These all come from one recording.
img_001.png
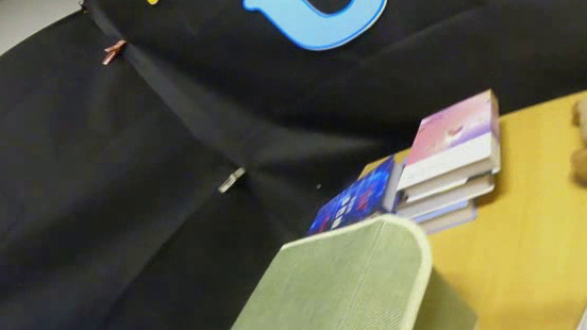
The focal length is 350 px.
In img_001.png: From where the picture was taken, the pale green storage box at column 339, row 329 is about 218 mm away.
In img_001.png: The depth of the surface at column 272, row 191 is 1205 mm.
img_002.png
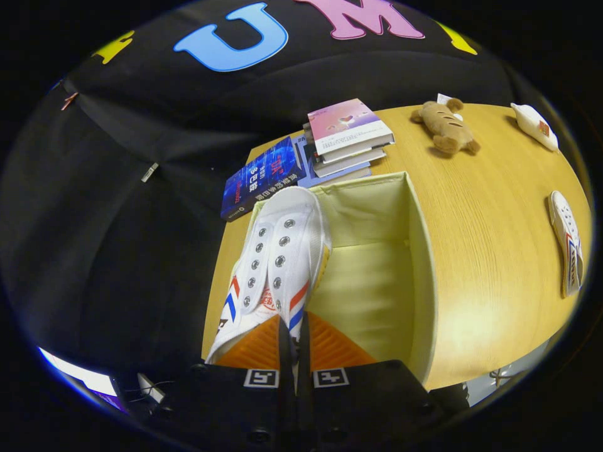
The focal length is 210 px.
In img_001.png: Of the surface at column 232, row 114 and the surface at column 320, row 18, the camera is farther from the surface at column 232, row 114.
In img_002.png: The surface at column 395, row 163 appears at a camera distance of 429 mm.
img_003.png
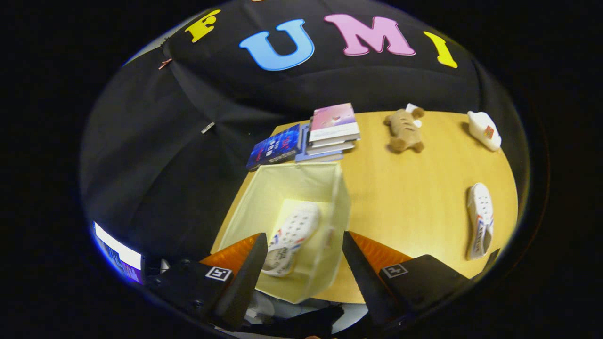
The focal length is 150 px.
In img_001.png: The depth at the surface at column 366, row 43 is 757 mm.
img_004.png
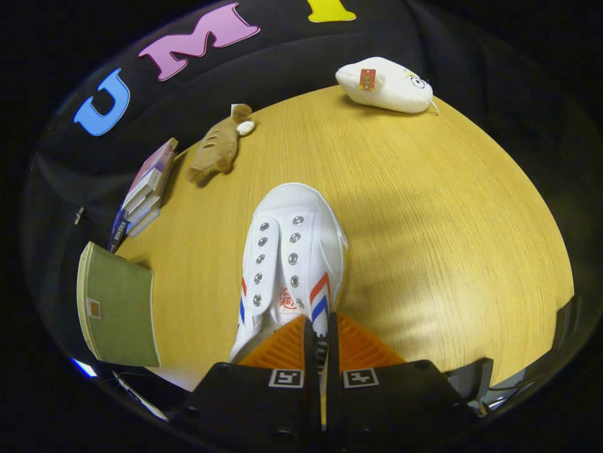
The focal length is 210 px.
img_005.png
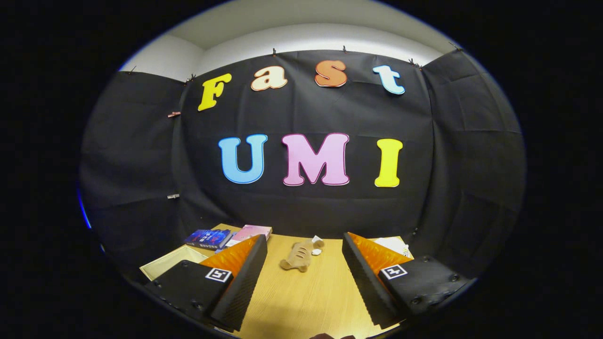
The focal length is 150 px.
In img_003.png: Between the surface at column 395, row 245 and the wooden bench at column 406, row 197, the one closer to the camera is the surface at column 395, row 245.
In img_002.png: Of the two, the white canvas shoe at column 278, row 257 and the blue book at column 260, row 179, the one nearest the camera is the white canvas shoe.
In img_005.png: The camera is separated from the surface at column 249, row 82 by 806 mm.
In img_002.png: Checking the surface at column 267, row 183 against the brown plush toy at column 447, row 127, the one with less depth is the brown plush toy at column 447, row 127.
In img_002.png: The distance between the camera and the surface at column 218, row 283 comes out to 498 mm.
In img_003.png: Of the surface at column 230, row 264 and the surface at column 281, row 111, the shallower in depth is the surface at column 230, row 264.
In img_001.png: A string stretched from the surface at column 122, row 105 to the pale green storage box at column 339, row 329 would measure 1140 mm.
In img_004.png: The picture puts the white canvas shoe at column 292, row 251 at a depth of 142 mm.
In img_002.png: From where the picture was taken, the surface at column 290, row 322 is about 120 mm away.
